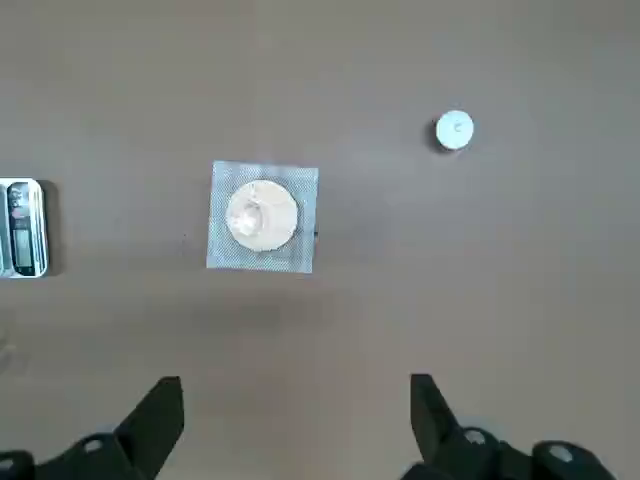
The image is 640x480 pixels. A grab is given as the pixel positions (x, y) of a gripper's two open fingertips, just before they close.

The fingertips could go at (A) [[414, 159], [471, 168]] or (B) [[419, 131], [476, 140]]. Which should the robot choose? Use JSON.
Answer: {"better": "B", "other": "misses"}

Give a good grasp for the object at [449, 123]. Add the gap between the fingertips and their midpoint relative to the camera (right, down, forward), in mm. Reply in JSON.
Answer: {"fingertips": [[436, 112], [461, 155]], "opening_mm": 71, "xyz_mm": [184, -156, 558]}

